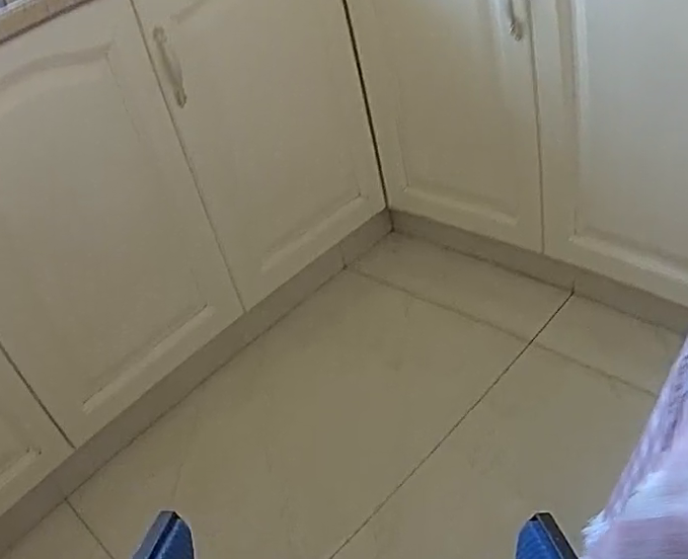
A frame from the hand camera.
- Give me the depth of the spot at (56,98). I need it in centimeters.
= 84.6
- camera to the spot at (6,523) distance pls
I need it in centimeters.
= 96.6
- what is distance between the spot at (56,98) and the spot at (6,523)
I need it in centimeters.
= 74.8
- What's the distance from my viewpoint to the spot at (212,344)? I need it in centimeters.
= 122.9
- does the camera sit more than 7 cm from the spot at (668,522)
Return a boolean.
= True
